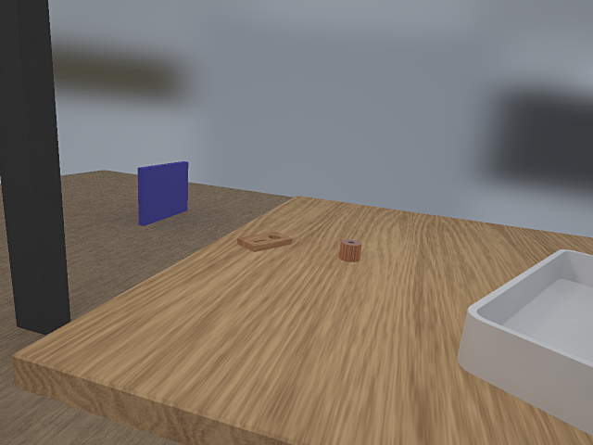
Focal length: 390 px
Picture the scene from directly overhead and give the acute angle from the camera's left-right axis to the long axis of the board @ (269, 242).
44 degrees
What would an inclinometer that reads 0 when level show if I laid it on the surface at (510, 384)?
90 degrees
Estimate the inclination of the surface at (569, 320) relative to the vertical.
90 degrees
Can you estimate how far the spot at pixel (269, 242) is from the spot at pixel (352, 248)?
11.6cm
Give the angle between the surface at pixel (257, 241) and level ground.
3 degrees
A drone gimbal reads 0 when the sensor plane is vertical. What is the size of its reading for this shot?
15 degrees
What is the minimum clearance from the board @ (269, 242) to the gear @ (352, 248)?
7.6cm
